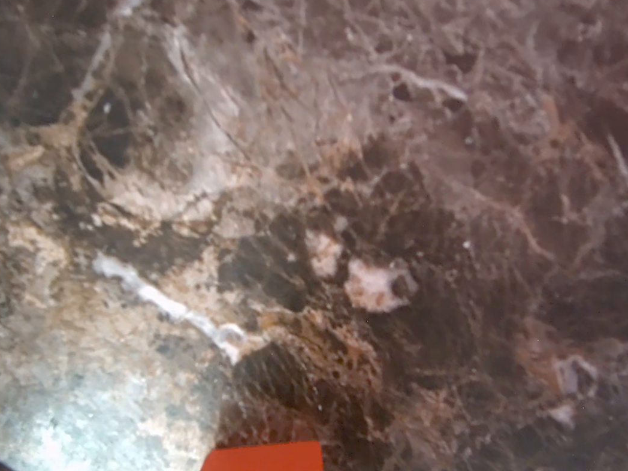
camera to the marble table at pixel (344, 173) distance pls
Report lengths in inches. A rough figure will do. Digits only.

4

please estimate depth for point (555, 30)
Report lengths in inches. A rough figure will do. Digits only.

4

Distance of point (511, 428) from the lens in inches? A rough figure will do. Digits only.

4

